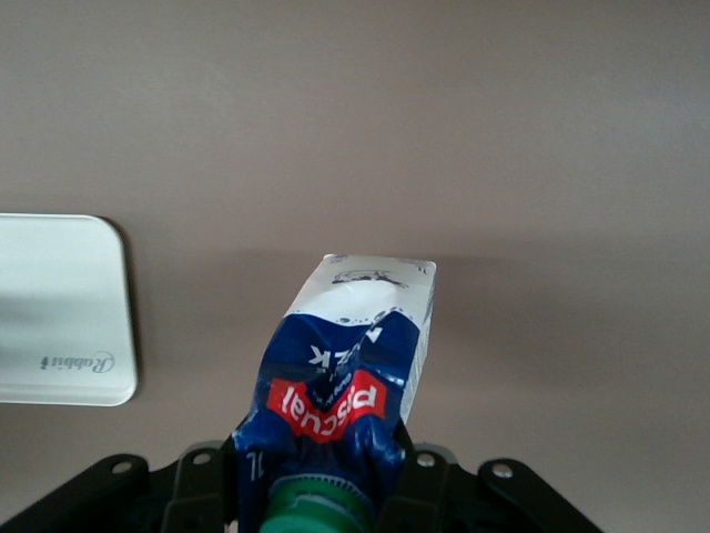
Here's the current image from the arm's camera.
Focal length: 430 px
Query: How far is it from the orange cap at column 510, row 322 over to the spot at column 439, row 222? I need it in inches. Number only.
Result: no orange cap visible
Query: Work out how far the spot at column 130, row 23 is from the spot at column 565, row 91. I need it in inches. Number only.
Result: 16.4
